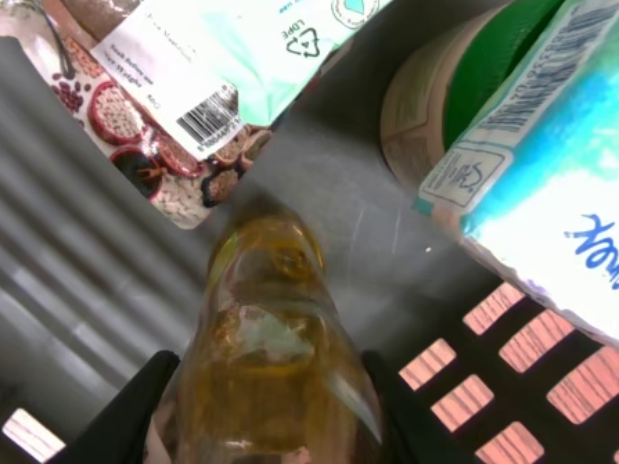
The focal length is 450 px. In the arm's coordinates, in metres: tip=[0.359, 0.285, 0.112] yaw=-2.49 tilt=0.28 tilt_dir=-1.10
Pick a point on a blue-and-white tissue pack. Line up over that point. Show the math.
Blue-and-white tissue pack: pixel (564, 189)
Spot straight below the gripper: (251, 257)
Gap right in the picture ≈ 0.045 m
Gap up in the picture ≈ 0.042 m
Picture right, in the arm's axes = (cos(yaw), sin(yaw)) = (cos(-2.49), sin(-2.49)) = (-0.795, -0.606)
Picture up, in the arm's axes = (-sin(yaw), cos(yaw)) = (0.606, -0.795)
Move = gap right × picture right + gap up × picture up = 0.045 × (-0.795, -0.606) + 0.042 × (0.606, -0.795) = (-0.010, -0.061) m
Target = tip + move = (0.359, 0.285) + (-0.010, -0.061) = (0.349, 0.224) m
Length of the move = √((-0.010)² + (-0.061)²) = 0.062 m
Lined up before moving (within 0.02 m)? 0.062 ≥ 0.02, so no
